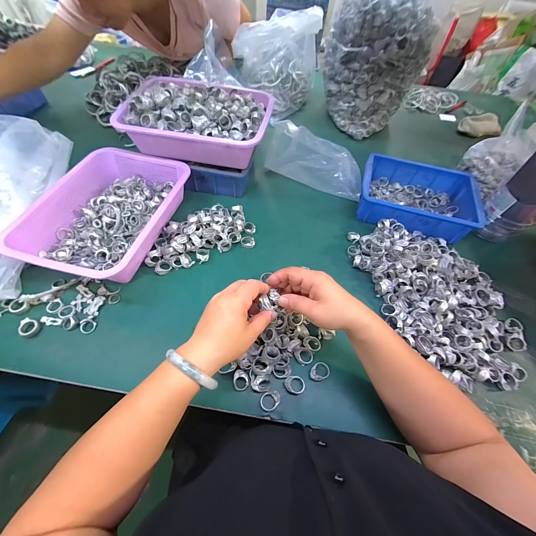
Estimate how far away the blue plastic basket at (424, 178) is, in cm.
56.5
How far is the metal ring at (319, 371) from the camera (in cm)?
38.1
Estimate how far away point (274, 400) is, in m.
0.347
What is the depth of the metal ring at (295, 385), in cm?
36.8
